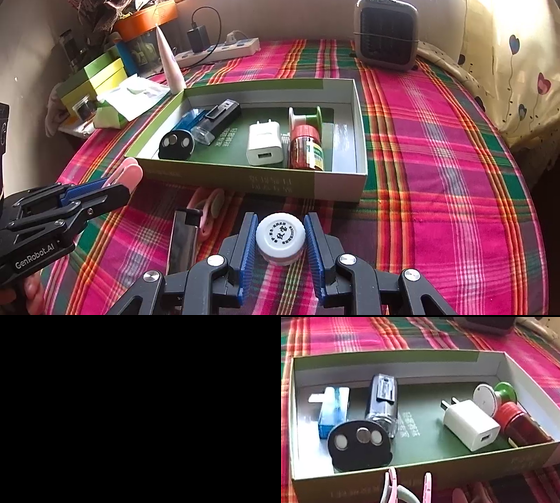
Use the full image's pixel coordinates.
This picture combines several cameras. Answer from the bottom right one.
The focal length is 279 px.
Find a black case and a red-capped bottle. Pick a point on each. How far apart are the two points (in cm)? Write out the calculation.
Black case: pixel (382, 404), depth ≈ 22.3 cm
Red-capped bottle: pixel (521, 424), depth ≈ 22.3 cm
Gap across the image ≈ 11.9 cm
Depth gap = 22.3 - 22.3 = 0.0 cm
Total distance = √(gap across the image² + depth gap²) = √(11.9² + 0.0²) = 11.9 cm
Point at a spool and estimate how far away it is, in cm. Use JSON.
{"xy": [494, 395], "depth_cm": 24.0}
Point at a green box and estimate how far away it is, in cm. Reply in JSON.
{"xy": [356, 490], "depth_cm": 16.7}
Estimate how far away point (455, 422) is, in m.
0.233
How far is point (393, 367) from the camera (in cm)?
27.8
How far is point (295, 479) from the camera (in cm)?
14.6
